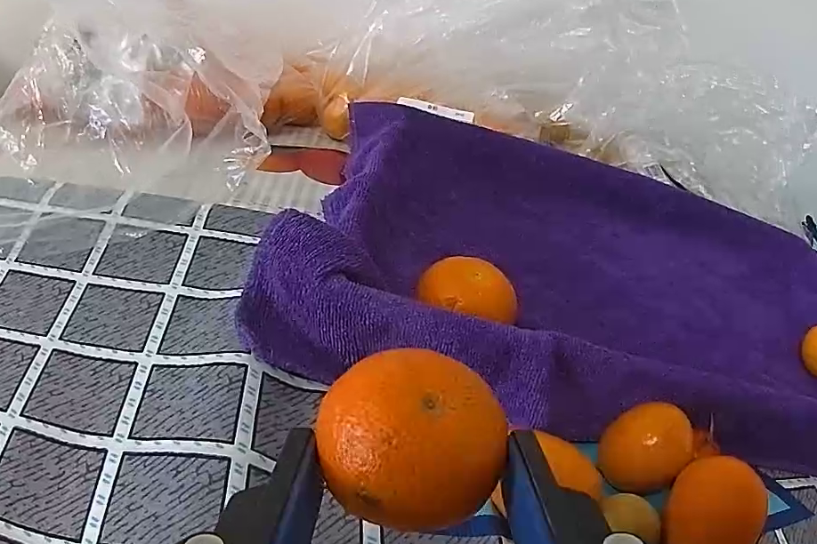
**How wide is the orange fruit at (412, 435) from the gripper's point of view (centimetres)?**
Close to 4cm.

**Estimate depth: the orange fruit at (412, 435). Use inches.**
Roughly 4in from the viewpoint.

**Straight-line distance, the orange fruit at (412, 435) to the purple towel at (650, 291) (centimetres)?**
Estimated: 24cm.

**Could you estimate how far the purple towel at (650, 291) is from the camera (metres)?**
I'd say 0.29m.

